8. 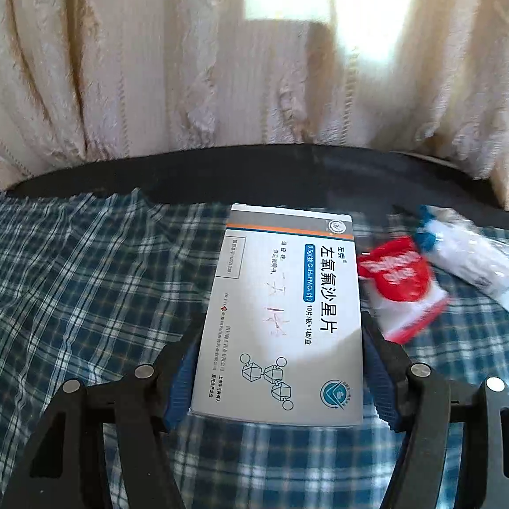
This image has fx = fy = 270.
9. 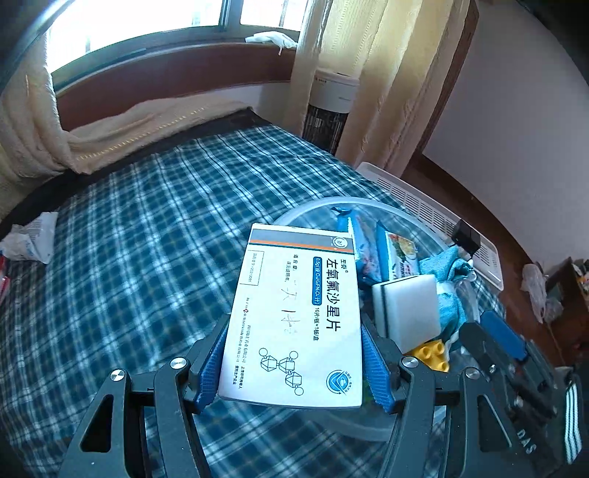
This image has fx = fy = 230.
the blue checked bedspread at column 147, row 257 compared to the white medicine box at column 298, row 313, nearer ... the white medicine box
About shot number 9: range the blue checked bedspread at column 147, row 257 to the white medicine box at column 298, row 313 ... 16.8 cm
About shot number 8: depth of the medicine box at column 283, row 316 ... 10.4 cm
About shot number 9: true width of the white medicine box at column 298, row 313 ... 6.2 cm
